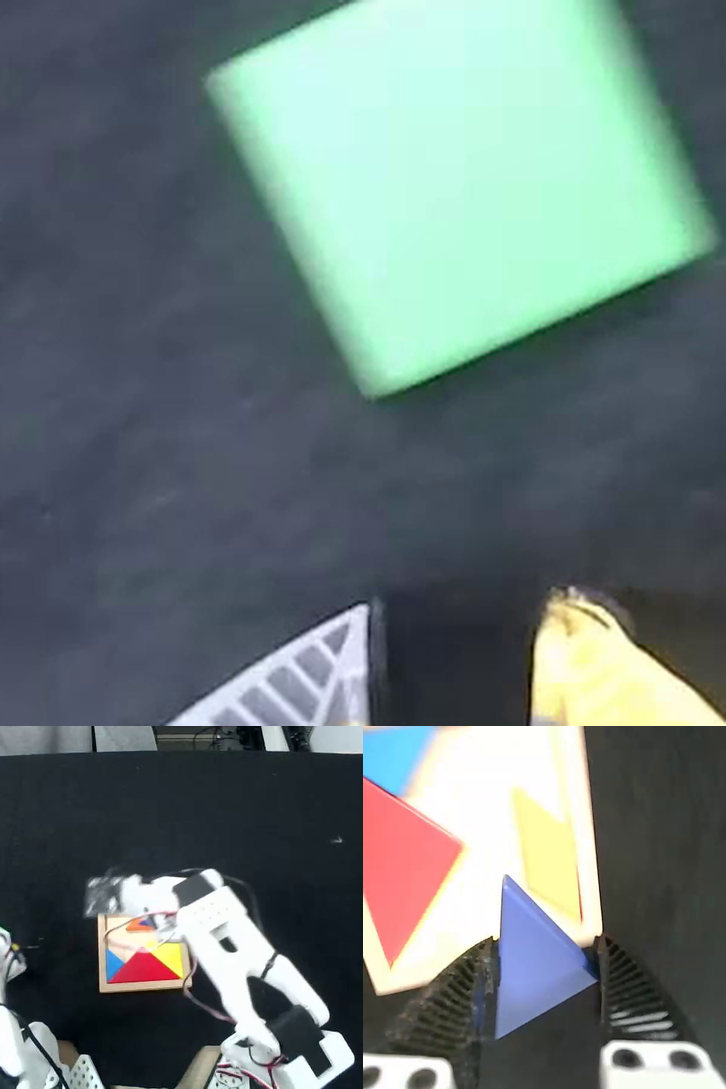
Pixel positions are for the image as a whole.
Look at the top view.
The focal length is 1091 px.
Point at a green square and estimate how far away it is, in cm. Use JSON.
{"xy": [465, 152], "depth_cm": 10.4}
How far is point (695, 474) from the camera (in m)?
0.122
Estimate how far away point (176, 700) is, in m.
0.126
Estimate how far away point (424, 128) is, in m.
0.104
